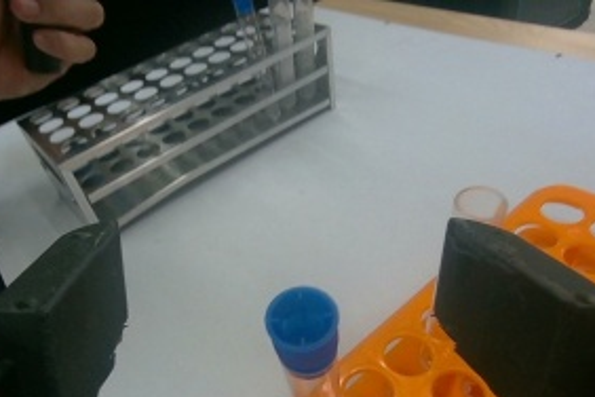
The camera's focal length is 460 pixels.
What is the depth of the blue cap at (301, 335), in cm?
10.7
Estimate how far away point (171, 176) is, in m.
0.357
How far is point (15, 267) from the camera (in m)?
0.348
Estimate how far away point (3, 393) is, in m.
0.068
